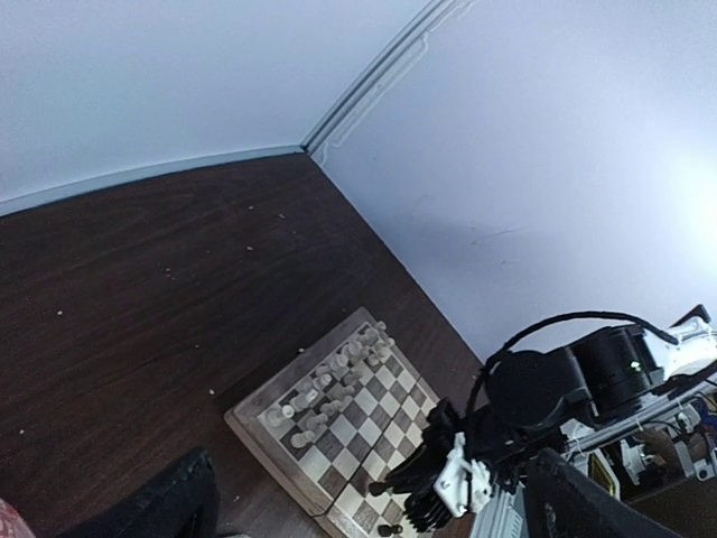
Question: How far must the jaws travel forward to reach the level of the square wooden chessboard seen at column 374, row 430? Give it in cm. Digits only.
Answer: 26.8

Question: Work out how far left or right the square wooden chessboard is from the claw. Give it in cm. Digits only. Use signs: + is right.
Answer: +0.4

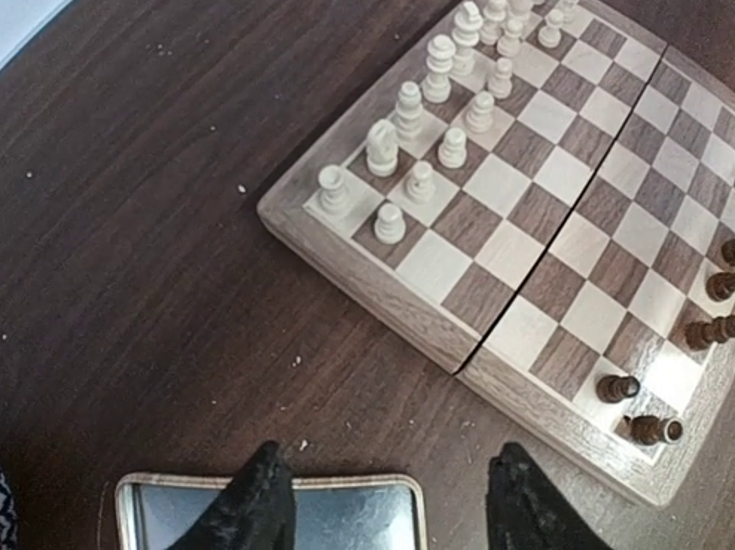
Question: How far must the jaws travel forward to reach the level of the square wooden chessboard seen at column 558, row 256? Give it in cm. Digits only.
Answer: 16.9

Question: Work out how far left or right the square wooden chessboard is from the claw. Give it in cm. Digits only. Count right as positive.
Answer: +9.3

